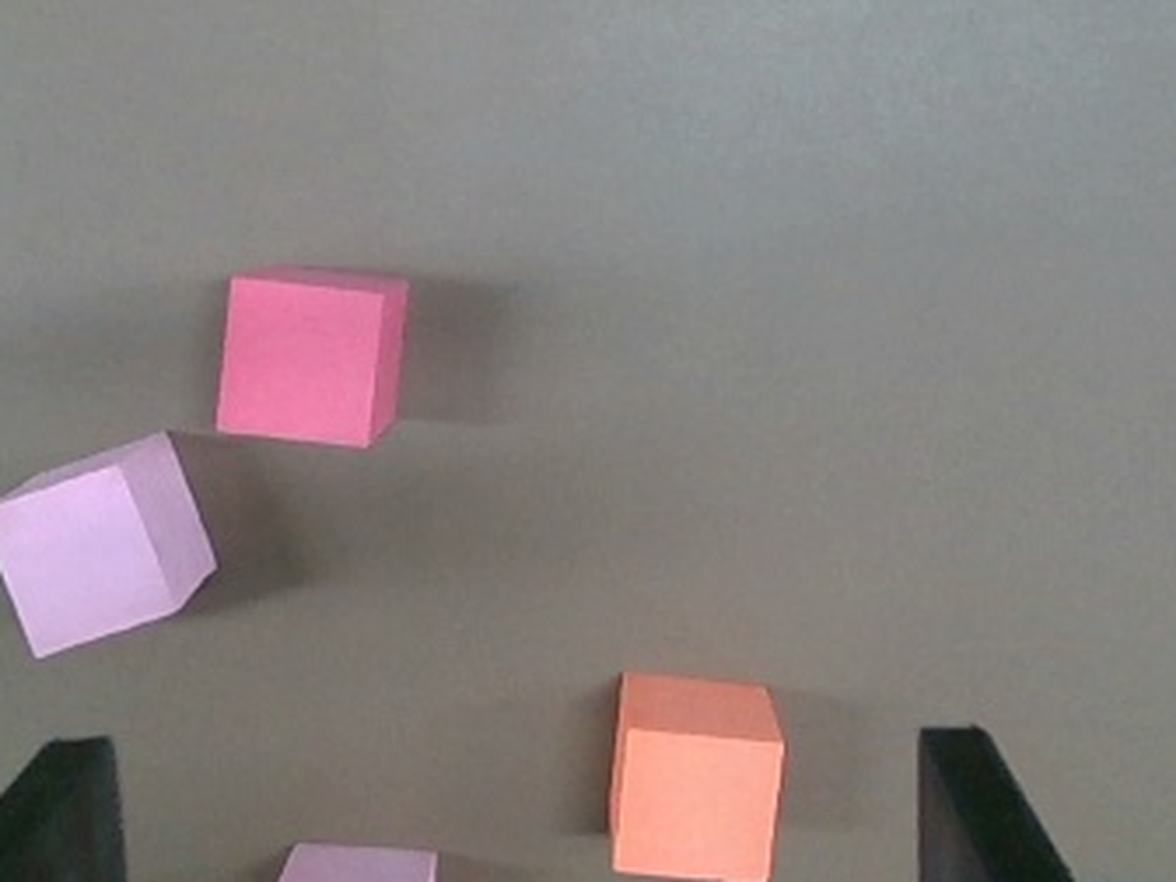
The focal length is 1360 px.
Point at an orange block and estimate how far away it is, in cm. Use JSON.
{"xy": [694, 743], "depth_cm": 53.1}
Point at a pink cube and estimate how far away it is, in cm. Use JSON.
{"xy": [103, 551], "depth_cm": 52.1}
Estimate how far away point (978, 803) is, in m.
0.129
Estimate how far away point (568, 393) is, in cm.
57.7
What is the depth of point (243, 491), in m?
0.581
